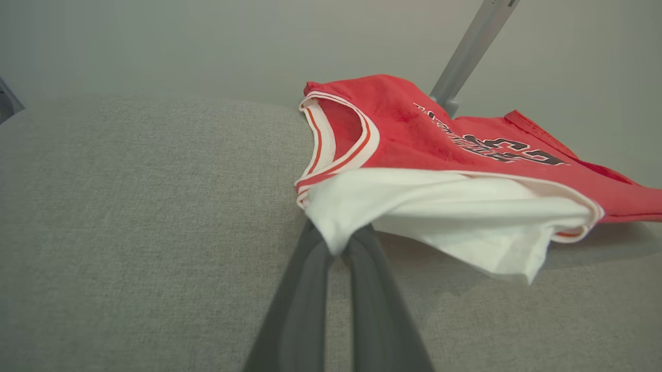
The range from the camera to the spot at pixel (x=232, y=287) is 6.2 in.
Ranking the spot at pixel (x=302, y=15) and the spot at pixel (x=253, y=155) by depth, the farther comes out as the spot at pixel (x=302, y=15).
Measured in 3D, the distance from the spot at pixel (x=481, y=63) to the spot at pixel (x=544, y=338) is 23.6 in.
